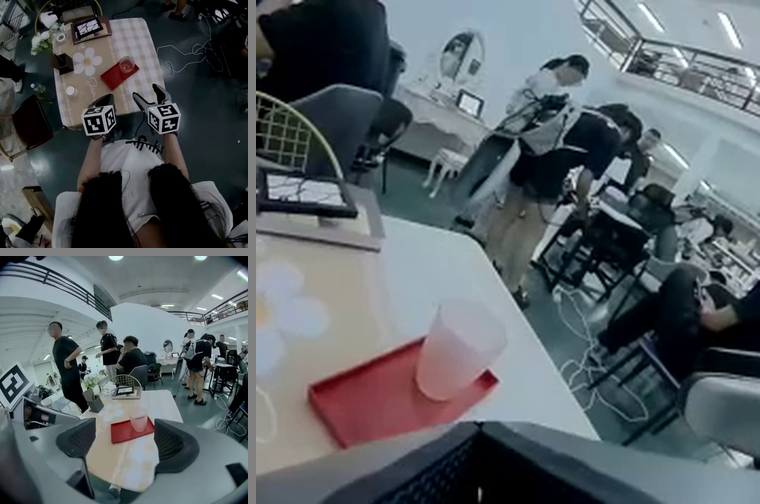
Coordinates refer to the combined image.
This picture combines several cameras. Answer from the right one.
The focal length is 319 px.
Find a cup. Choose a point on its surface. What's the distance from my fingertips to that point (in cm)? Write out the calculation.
Where the fingertips would meet: at (496, 417), depth ≈ 11.0 cm
Cup: at (458, 348), depth ≈ 29.5 cm
Ahead = object depth - fingertip depth = 29.5 - 11.0 = 18.5 cm
Right of the fingertips ≈ -2.3 cm
Down from the fingertips ≈ 2.0 cm
Straight-line distance = √(ahead² + right² + down²) = √(18.5² + (-2.3)² + 2.0²) = 18.7 cm
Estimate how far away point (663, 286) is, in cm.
149.6
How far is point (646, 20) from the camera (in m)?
3.94
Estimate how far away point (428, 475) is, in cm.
7.2
